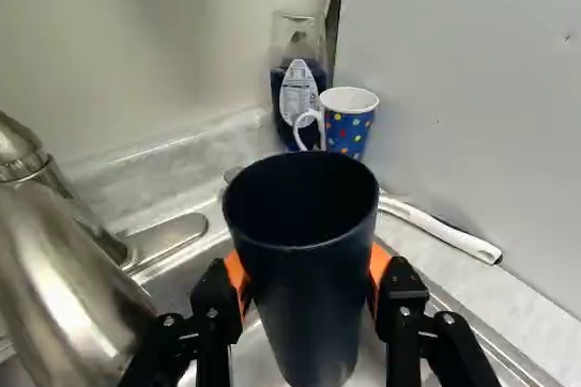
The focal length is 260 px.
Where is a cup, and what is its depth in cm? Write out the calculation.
Pixel: (345, 118)
Endpoints: (300, 114), (370, 125)
Size in pixels = √((370 − 300)² + (125 − 114)²) = 71 px
True size ≈ 10.3 cm
Distance = focal length × true size ÷ size in pixels = 260 × 10.3 ÷ 71 = 37.7 cm
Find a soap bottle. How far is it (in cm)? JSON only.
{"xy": [297, 73], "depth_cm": 37.8}
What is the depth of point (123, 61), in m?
0.307
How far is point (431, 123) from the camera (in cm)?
34.5
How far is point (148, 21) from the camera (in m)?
0.300
